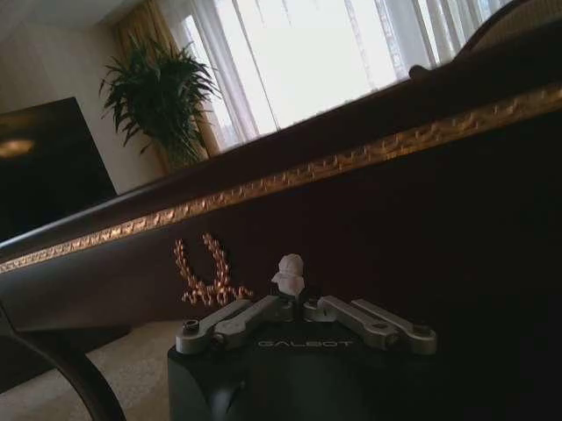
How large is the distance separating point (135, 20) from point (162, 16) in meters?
0.233

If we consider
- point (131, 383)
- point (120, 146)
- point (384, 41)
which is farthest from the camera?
point (120, 146)

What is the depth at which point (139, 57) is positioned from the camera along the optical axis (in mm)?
2039

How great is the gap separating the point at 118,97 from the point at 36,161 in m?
0.695

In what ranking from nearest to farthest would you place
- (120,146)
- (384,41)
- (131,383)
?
1. (131,383)
2. (384,41)
3. (120,146)

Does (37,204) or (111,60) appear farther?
(111,60)

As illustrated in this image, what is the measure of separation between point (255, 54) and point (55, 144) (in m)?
1.525

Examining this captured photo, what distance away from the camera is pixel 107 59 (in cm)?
283.1

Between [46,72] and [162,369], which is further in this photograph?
[46,72]

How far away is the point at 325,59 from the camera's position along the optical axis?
2.357 metres

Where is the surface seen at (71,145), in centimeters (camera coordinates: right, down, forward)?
(-138.4, -45.6, 229.0)

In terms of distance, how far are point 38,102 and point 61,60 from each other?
0.352m

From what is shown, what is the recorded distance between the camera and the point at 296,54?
7.982ft

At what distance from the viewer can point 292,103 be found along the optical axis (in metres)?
2.548

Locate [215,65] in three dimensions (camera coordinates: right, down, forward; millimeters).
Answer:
(-497, -1185, 2743)

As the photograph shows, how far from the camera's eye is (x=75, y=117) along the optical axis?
229.6 centimetres

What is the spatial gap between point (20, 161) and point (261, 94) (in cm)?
169.7

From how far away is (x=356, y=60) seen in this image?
89.45 inches

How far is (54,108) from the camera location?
7.391ft

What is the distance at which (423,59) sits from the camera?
2110 millimetres

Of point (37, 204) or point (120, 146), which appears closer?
point (37, 204)

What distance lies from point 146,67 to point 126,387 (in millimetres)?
1704

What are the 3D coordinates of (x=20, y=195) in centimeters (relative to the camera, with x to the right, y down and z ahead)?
(-165.7, -11.5, 219.5)
